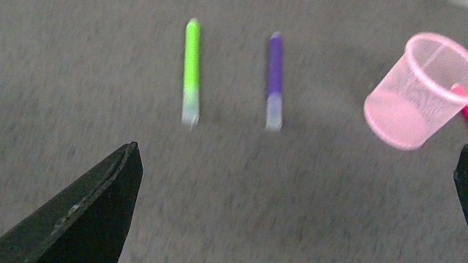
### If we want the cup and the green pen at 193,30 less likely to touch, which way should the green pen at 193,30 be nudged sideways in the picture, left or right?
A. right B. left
B.

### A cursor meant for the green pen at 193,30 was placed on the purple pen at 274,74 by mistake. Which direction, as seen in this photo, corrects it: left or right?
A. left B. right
A.

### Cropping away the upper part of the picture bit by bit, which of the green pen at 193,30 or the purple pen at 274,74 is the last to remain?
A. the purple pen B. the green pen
A.

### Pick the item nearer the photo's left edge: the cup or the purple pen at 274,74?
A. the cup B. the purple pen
B.

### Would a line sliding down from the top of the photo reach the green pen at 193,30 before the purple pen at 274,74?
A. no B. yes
B.

